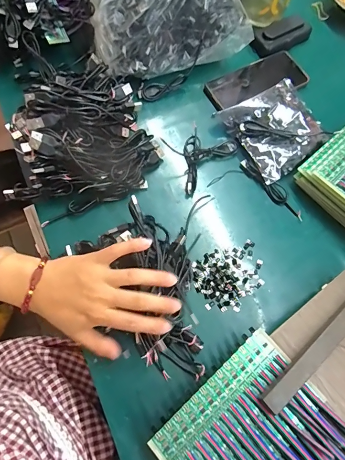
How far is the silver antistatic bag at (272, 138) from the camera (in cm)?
49.4
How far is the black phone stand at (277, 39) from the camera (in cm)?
57.3
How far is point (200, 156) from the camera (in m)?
0.480
